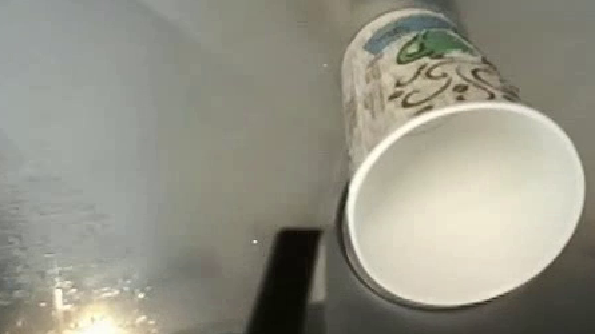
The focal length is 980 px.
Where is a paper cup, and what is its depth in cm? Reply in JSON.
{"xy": [461, 211], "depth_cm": 36.6}
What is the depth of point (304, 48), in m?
0.432
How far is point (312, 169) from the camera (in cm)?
46.4
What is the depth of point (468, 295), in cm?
37.3
